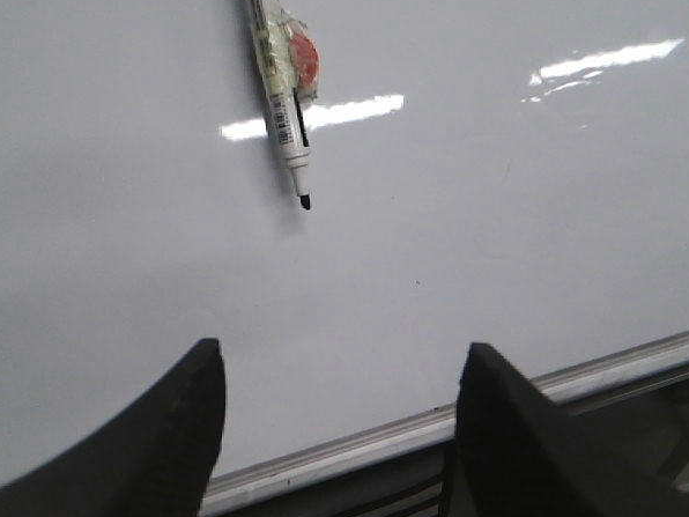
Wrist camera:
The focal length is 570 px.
camera to the marker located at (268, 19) distance pls
Measure in centimeters.
26.3
Which way to the marker from the tool tip, left or right?
left
In the gripper frame, where vertically is the marker compared with the gripper's line of pointing? Measure in centimeters. Count down as positive.
-6.5
